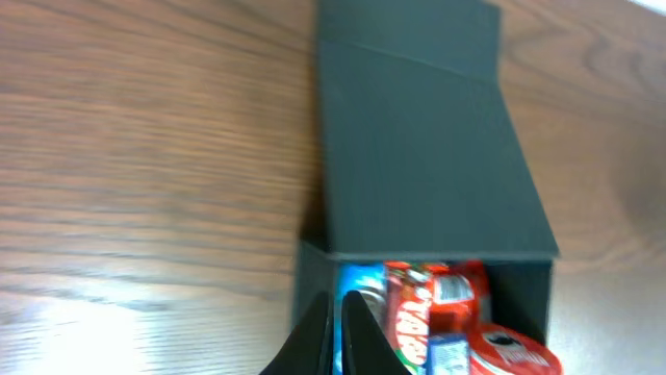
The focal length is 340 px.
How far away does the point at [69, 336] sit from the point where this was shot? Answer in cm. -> 21.9
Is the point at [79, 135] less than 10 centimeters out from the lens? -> No
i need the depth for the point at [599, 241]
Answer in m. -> 0.429
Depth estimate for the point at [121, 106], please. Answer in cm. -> 22.6
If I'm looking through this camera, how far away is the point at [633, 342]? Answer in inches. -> 18.3
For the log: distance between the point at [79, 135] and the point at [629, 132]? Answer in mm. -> 602
